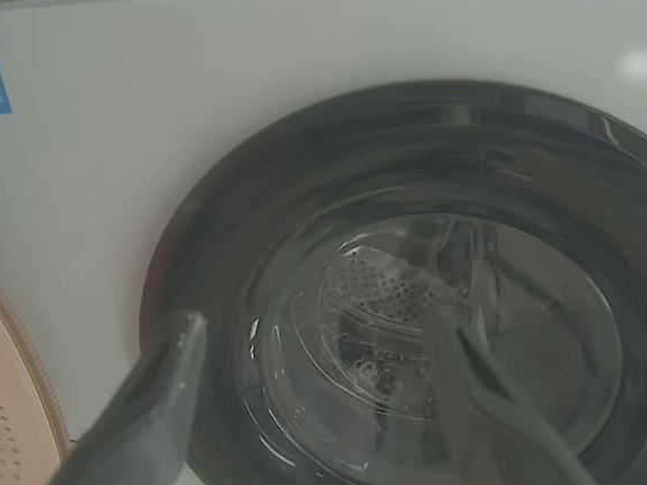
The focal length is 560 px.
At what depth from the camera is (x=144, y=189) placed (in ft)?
1.496

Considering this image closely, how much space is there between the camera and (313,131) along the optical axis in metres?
0.380

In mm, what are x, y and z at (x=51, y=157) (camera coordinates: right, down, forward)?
(-224, -70, 465)

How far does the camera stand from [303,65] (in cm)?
38.9

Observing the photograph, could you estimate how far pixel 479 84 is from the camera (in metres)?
0.356

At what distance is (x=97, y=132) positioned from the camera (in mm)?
446

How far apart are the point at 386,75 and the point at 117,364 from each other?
38.0 cm

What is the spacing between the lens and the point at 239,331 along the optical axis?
475mm

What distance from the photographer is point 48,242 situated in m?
0.505

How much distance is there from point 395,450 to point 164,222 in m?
0.311

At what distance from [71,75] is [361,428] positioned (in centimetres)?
40.4

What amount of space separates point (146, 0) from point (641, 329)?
1.398 ft

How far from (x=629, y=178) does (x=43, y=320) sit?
0.523 metres

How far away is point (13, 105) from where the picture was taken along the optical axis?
454 mm

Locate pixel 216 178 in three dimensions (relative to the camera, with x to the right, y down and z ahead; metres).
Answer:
(-0.076, -0.045, 0.408)

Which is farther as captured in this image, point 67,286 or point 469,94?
point 67,286

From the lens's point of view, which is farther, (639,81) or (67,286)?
(67,286)

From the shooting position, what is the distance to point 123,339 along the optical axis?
533 millimetres

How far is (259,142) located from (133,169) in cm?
12.4

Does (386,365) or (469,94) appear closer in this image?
(469,94)

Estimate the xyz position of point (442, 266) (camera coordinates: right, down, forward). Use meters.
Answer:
(0.100, 0.021, 0.464)
